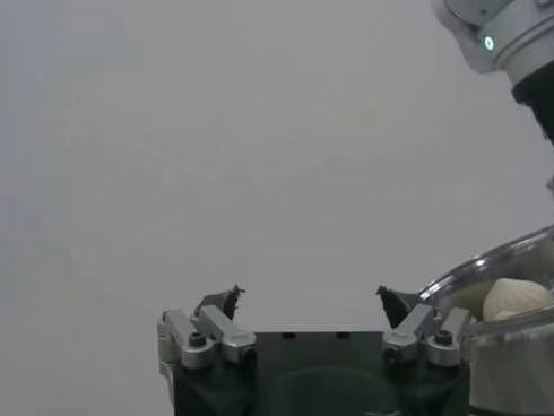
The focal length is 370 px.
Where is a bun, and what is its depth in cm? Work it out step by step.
Position in the image: (517, 300)
Opposite edges: (483, 304), (545, 287)
Size in the image = √((545 − 483)² + (304 − 287)²) = 64 px
Actual size ≈ 6.9 cm
Distance from the camera = focal length × actual size / size in the image = 370 × 6.9 / 64 = 39.9 cm
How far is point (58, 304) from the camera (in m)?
0.62
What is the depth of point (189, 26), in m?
0.71
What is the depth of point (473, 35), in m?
0.29
